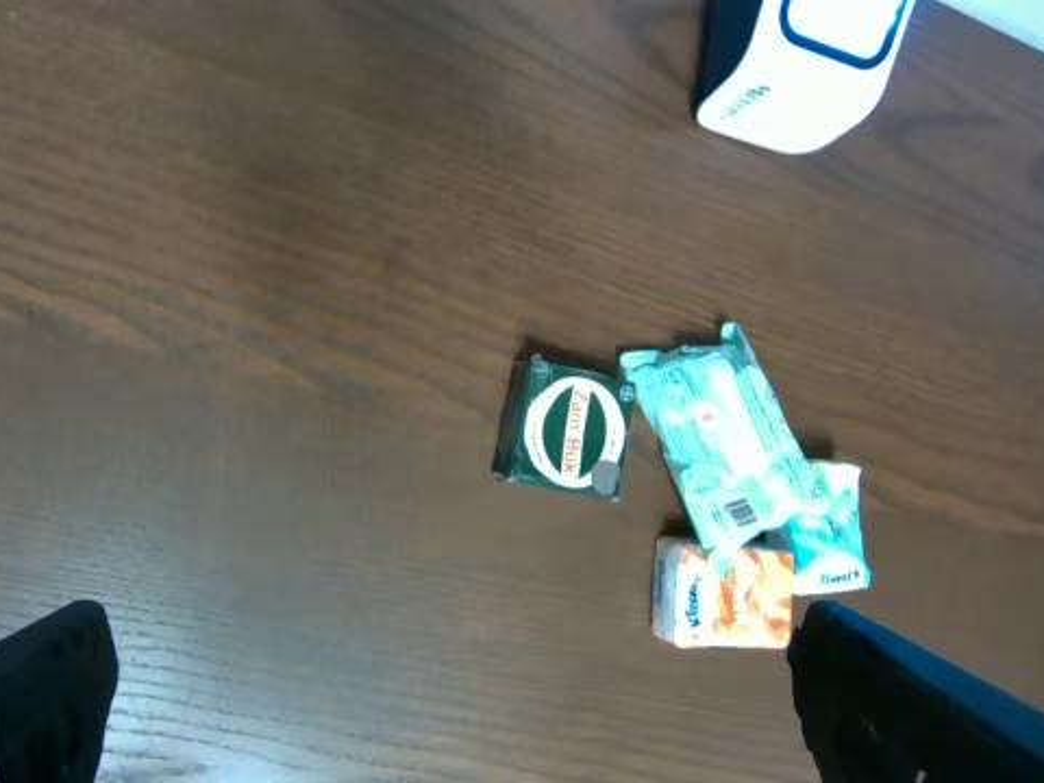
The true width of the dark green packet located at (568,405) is 6 centimeters.
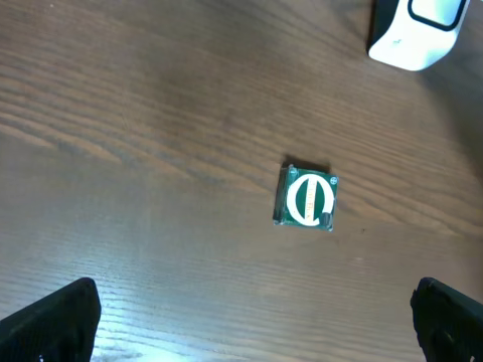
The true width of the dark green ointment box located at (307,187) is 7 centimeters.
